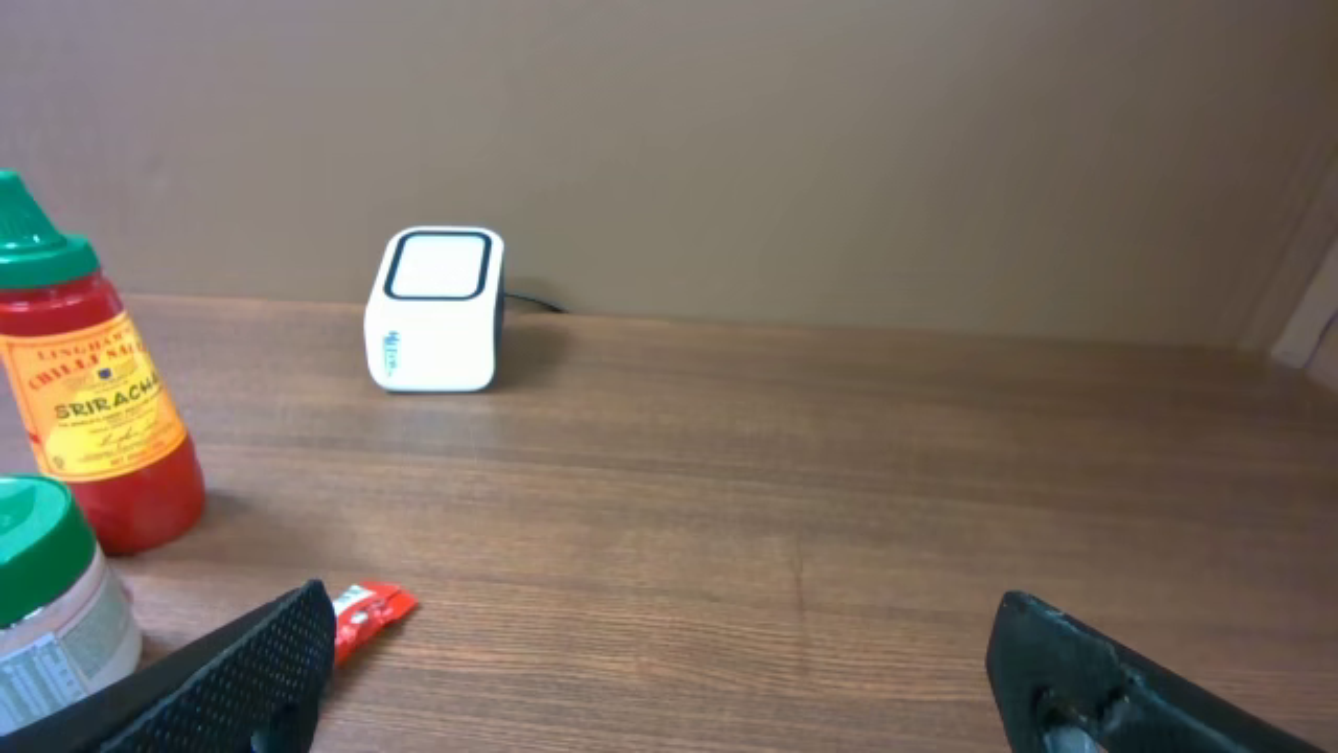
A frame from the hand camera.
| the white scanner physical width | 9.5 cm |
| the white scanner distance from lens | 47.6 cm |
